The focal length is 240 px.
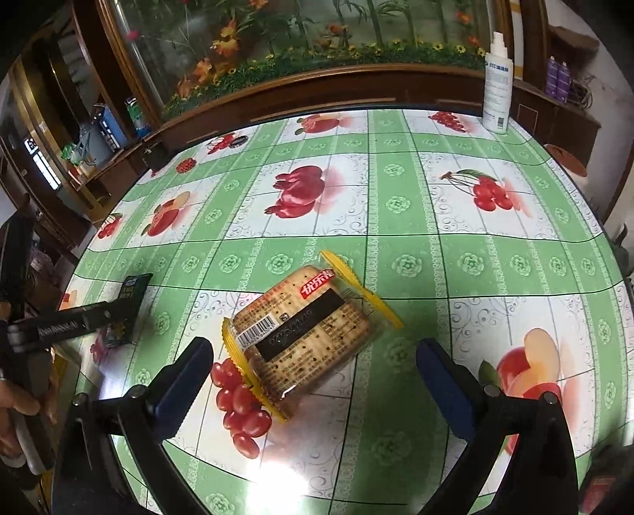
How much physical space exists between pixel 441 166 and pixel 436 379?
0.23m

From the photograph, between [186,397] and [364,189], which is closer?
[186,397]

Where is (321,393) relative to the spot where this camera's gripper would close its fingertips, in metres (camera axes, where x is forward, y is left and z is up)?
(0.001, -0.003, -0.038)

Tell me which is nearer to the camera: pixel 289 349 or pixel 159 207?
pixel 289 349

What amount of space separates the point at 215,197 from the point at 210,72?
100.2 centimetres

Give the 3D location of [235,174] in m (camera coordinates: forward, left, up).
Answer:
(0.303, 0.107, 0.126)

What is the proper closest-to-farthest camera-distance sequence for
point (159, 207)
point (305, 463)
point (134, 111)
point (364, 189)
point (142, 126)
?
point (305, 463), point (364, 189), point (159, 207), point (134, 111), point (142, 126)

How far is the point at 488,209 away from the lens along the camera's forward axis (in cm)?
17.8

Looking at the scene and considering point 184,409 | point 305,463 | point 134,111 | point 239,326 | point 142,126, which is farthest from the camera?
point 142,126

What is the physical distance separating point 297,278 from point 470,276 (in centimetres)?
12.3

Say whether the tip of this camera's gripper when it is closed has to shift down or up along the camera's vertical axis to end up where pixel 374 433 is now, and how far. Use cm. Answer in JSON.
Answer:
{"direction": "down", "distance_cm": 5.5}

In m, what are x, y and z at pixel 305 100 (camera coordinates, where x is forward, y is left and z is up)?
(0.853, 0.036, 0.707)

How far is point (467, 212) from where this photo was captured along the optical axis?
0.597 feet

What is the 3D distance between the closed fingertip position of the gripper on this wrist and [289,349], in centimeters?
1.8

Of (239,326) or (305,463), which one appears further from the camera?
(239,326)

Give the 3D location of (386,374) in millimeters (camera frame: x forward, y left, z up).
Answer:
(129, -42, -62)

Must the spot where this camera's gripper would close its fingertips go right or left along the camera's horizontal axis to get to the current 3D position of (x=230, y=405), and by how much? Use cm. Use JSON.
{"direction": "left", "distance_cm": 5.5}

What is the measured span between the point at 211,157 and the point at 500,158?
0.45 metres

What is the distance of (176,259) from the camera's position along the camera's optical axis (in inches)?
9.11

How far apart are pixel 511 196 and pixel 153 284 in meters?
0.38

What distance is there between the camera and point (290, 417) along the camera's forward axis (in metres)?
0.12

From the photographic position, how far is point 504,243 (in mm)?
156

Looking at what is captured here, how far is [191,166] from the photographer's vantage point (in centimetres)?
37.2

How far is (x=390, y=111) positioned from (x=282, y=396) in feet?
1.35

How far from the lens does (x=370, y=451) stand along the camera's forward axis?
10.4 centimetres

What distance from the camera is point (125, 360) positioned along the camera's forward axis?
17.1 cm

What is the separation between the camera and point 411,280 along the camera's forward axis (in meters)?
0.16
